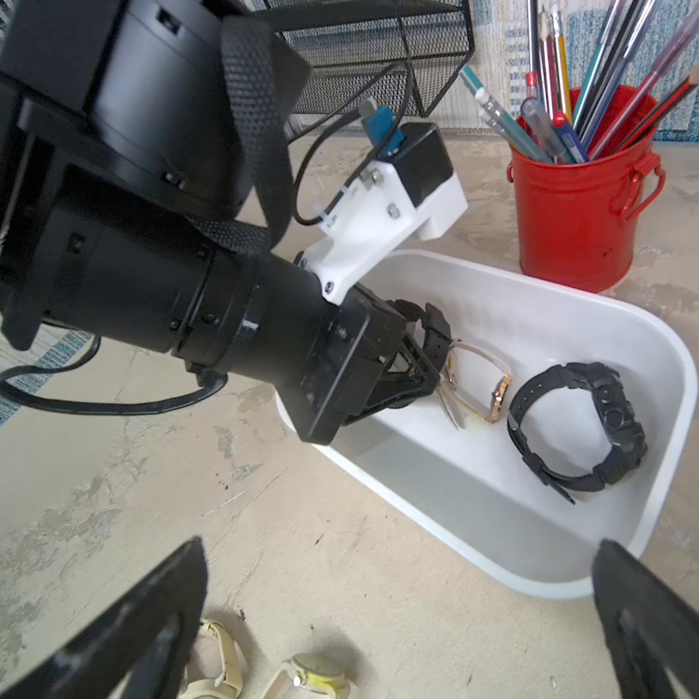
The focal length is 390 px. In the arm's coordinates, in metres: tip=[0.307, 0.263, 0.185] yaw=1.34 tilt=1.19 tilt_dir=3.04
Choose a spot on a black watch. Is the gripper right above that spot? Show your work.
Black watch: pixel (591, 377)
Where the gripper would land: (494, 648)
Offset right in the picture ≈ 0.083 m
Offset up in the picture ≈ 0.121 m
Picture right, in the arm's axes = (cos(yaw), sin(yaw)) = (cos(1.34), sin(1.34)) = (0.229, 0.973)
Picture up, in the arm's axes = (-sin(yaw), cos(yaw)) = (-0.973, 0.229)
Move = offset right * picture right + offset up * picture up = 0.083 * (0.229, 0.973) + 0.121 * (-0.973, 0.229) = (-0.099, 0.108) m
Goal = tip + move = (0.307, 0.263) + (-0.099, 0.108) = (0.208, 0.371) m
Length of the move = sqrt((-0.099)^2 + 0.108^2) = 0.147 m
Lined up (within 0.02 m)? 0.147 >= 0.02, so no
